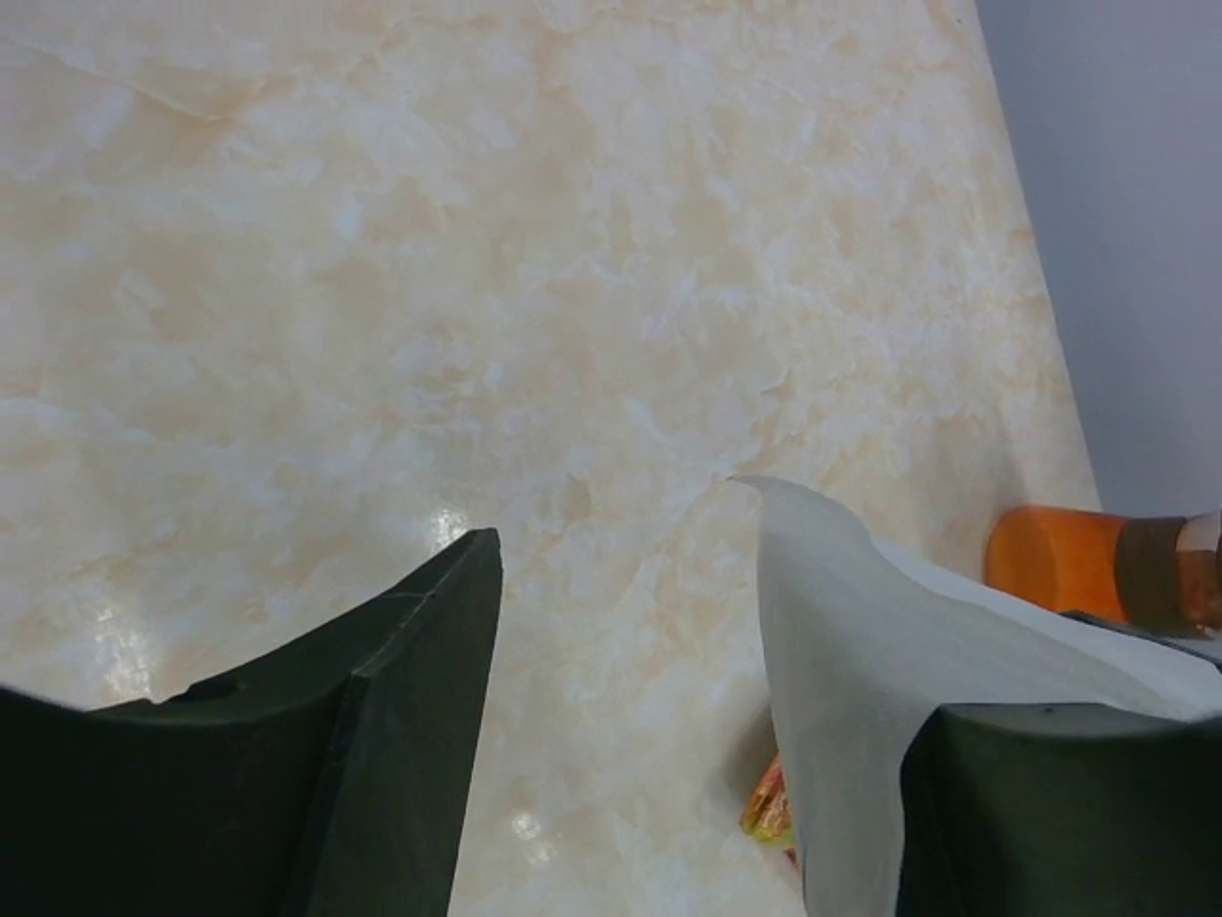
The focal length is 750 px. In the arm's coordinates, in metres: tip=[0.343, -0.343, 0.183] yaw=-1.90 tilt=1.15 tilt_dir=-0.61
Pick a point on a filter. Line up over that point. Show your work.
Filter: pixel (860, 650)
Spot straight below the gripper: (402, 580)
Offset right in the image ~ -0.007 m (measured in the arm's xy plane; from this camera angle, the point appears right of the landing spot)
Offset up in the image ~ -0.015 m
Image right, in the arm's axes = (cos(yaw), sin(yaw)) = (cos(-1.90), sin(-1.90)) = (-0.323, -0.946)
Image up, in the arm's axes = (-sin(yaw), cos(yaw)) = (0.946, -0.323)
Move = offset right * image right + offset up * image up = -0.007 * (-0.323, -0.946) + (-0.015) * (0.946, -0.323) = (-0.012, 0.011) m
New position = tip + move = (0.343, -0.343) + (-0.012, 0.011) = (0.331, -0.332) m
Distance to move = sqrt((-0.012)**2 + 0.011**2) = 0.016 m
Lined up already (within 0.02 m)? 0.016 < 0.02, so yes
